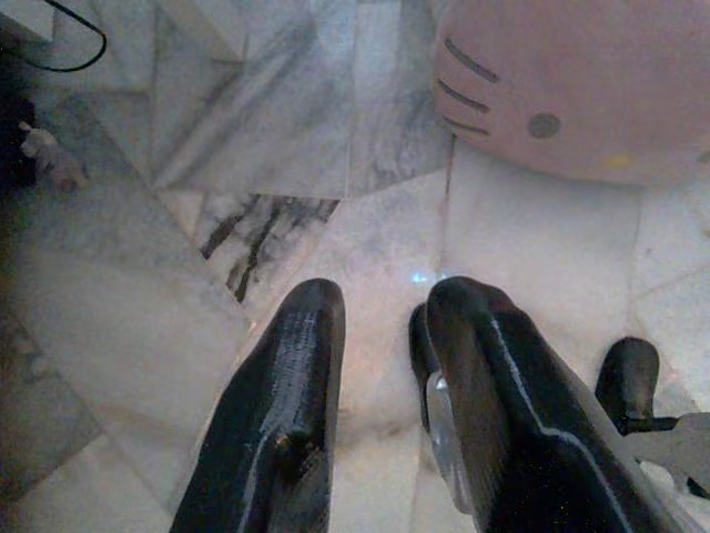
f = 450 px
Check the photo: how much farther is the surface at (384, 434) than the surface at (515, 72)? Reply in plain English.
21.3 cm behind.
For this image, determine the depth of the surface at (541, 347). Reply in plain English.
Close to 6.9 cm.
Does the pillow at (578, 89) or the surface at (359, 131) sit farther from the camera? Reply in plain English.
The surface at (359, 131), I'd say.
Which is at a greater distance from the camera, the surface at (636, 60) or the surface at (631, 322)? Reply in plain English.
Looks like the surface at (631, 322).
